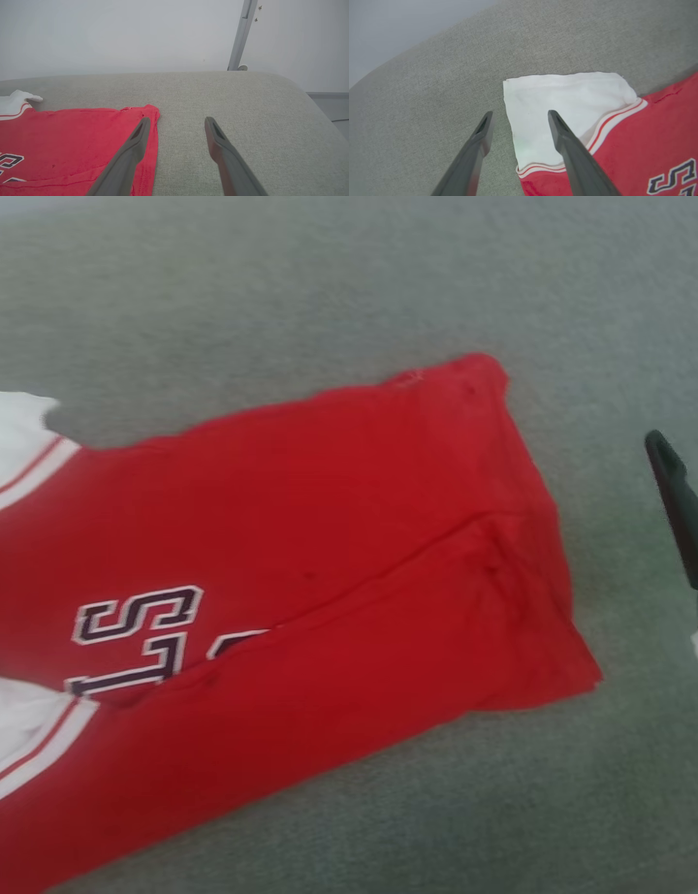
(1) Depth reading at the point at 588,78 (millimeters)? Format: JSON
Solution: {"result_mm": 184}
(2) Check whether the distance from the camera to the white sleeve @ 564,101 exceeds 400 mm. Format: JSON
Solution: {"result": false}
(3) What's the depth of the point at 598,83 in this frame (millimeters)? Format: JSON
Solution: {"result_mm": 182}
